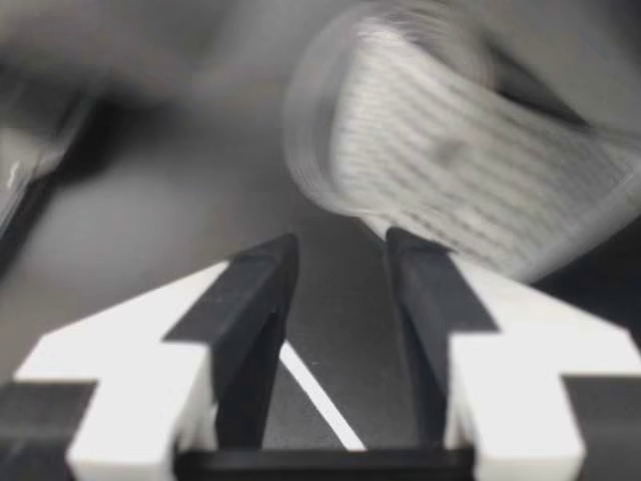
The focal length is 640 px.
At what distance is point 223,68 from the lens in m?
0.510

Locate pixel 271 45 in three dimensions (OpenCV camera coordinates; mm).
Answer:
(-34, -152, 476)

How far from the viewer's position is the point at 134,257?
526 millimetres

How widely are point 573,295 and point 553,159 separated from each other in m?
0.064

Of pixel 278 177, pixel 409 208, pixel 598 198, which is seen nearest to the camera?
pixel 598 198

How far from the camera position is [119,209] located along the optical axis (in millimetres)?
558

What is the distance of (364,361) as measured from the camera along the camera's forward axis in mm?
361

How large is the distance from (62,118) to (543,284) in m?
0.482

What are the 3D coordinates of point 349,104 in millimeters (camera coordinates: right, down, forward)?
(18, -85, 375)

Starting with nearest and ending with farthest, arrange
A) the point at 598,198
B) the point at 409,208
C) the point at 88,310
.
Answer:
the point at 598,198, the point at 409,208, the point at 88,310

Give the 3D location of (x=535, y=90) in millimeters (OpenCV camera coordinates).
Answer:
(101, -74, 297)

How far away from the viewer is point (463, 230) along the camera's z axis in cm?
30.8

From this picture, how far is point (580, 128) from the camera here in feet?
0.917

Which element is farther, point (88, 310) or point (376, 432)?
point (88, 310)

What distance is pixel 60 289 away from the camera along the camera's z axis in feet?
1.917

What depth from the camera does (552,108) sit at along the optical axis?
29.1cm

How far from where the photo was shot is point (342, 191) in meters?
0.402

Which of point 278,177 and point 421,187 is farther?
point 278,177

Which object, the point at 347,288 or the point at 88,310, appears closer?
the point at 347,288

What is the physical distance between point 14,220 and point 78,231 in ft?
0.420

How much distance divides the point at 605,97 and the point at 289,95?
266 millimetres

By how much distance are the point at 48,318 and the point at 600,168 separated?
49.1 cm
